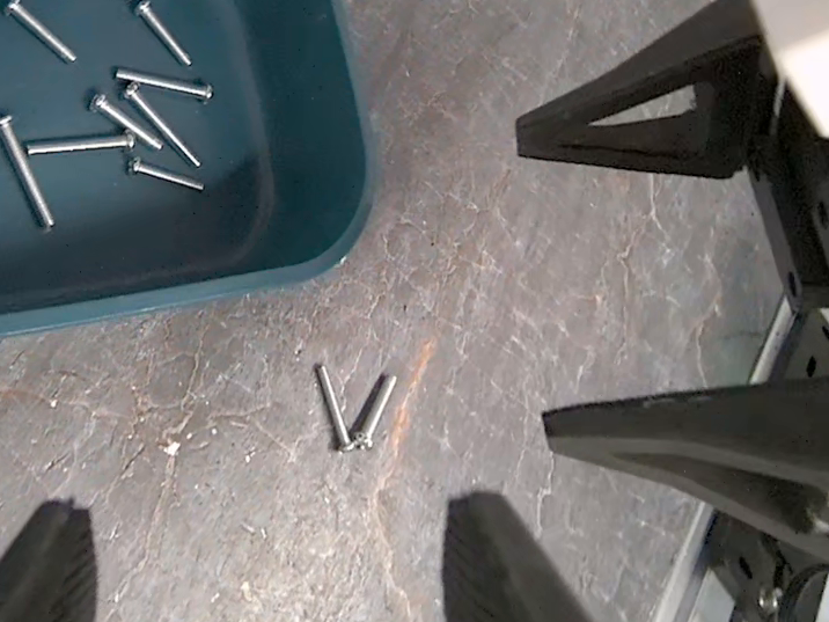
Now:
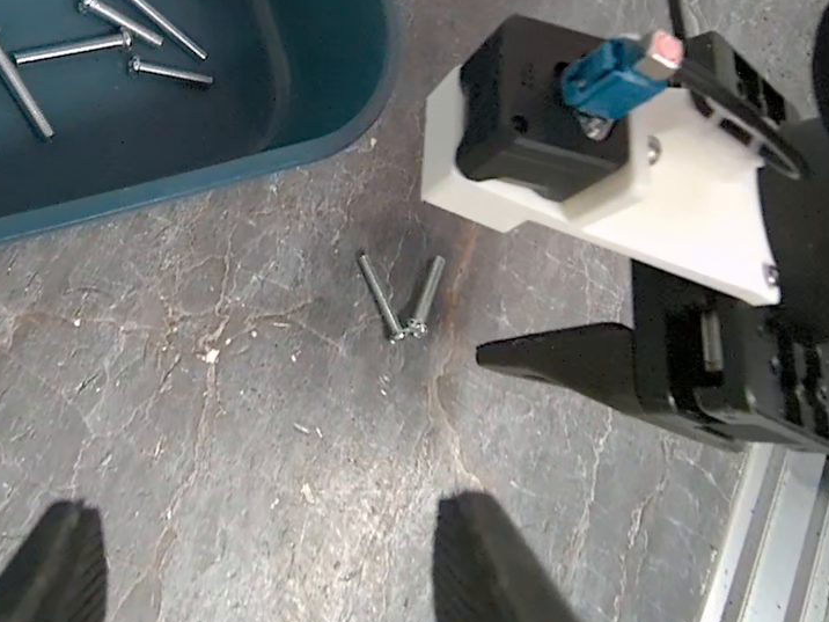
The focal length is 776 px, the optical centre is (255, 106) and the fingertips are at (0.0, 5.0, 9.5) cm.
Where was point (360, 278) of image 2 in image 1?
[317, 388]
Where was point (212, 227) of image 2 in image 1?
[186, 325]
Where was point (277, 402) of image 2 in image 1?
[227, 500]
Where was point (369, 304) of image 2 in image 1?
[323, 413]
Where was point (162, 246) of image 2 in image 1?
[139, 338]
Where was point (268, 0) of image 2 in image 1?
[262, 118]
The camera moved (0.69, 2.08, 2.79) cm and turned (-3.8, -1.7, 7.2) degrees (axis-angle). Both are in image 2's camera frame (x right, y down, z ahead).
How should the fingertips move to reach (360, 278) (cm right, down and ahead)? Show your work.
Match in image 1: (317, 388)
Lens distortion: small, but non-square pixels can throw off triangulation
Depth: about 30.0 cm
Right of the camera: about 4.1 cm
Down from the camera: about 6.2 cm
From the fingertips = (right, down, depth) - fingertips = (4.1, 6.2, 30.0) - (0.0, 5.0, 9.5) = (4.1, 1.2, 20.5) cm
Would closing now pinch that exact spot? no
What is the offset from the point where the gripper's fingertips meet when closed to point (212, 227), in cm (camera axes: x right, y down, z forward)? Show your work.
Match in image 1: (186, 325)
Lens distortion: small, but non-square pixels can throw off triangulation
Depth: about 28.2 cm
Right of the camera: about -1.6 cm
Down from the camera: about 4.1 cm
From the fingertips = (right, down, depth) - fingertips = (-1.6, 4.1, 28.2) - (0.0, 5.0, 9.5) = (-1.6, -0.9, 18.7) cm
Would closing now pinch that exact spot? no
